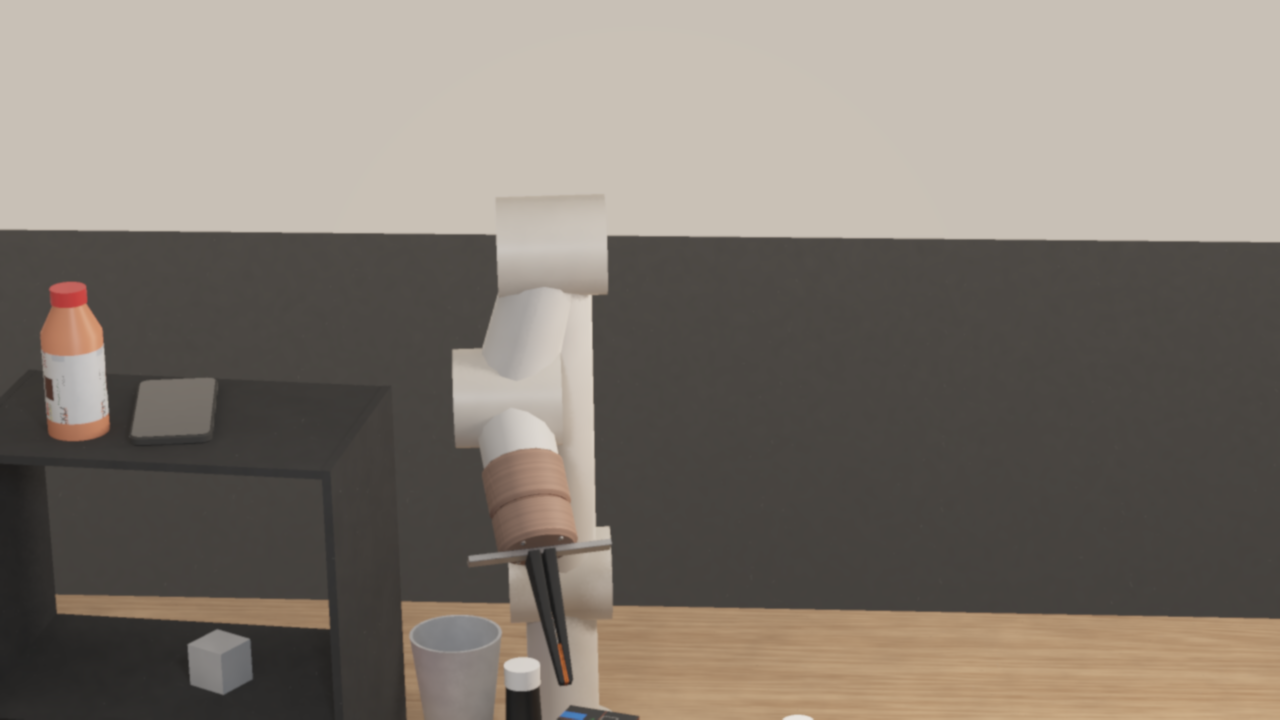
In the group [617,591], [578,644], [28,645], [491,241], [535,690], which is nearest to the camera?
[535,690]

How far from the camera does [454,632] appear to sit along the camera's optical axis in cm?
342.7

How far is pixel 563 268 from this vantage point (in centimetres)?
305.0

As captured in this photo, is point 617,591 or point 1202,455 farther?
point 1202,455

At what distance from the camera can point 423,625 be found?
341.0 centimetres

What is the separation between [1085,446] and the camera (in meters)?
6.329

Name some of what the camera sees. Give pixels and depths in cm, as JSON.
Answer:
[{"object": "bottle", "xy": [74, 367], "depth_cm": 285.5}, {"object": "block", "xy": [220, 661], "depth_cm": 294.2}]

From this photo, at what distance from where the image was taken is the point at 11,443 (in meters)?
2.874

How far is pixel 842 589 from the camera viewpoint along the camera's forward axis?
18.800 feet

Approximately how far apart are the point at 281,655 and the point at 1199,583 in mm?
2977

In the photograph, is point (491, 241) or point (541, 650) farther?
point (491, 241)

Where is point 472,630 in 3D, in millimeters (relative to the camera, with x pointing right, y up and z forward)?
(-167, -270, 3424)

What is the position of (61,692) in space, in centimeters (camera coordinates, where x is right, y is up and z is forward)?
(-50.0, -28.7, 296.3)

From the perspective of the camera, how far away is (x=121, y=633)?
307.8cm

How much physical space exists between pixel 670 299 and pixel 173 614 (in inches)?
138.80

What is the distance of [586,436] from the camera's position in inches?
125.46

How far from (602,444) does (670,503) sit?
1.059ft

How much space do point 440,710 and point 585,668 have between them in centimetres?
16.4
